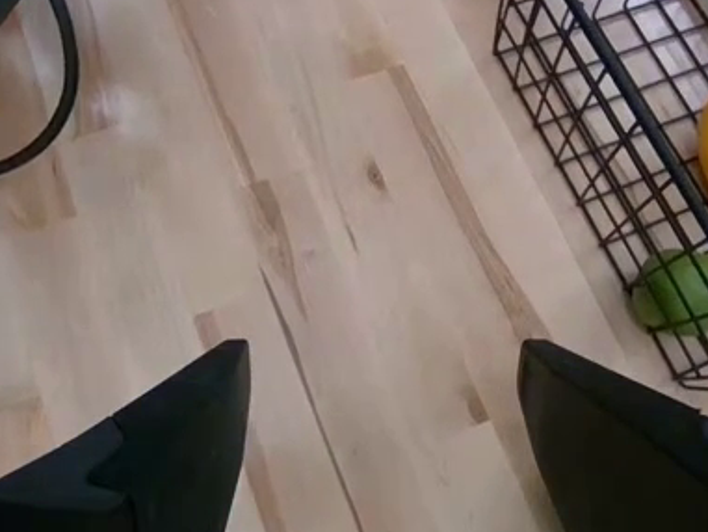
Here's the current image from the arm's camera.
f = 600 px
1. Say the depth of the surface at <707, 151>. Answer in a sentence.
The surface at <707, 151> appears at a camera distance of 14.1 inches.
2. I need to know: is the surface at <368, 505> over 20 inches from the camera?
No.
3. how far between the surface at <368, 505> and the surface at <188, 6>
Answer in a sentence.
The surface at <188, 6> lies at a distance from the surface at <368, 505> of about 12.8 inches.
4. Distance between the surface at <54, 220> and the surface at <707, 151> please
Answer in a sentence.
The surface at <707, 151> lies at a distance from the surface at <54, 220> of about 15.1 inches.
5. How long would a straight line from the surface at <51, 93> to the surface at <262, 47> be? Answer in a sentence.
The estimated distance from the surface at <262, 47> to the surface at <51, 93> is 5.3 inches.
6. Report the depth value at the surface at <188, 6>. Answer in a sentence.
The camera depth at the surface at <188, 6> is 15.4 inches.
7. How far back from the lens is the surface at <469, 157>? Answer in a sentence.
Seen from the camera, the surface at <469, 157> lies at a depth of 14.8 inches.
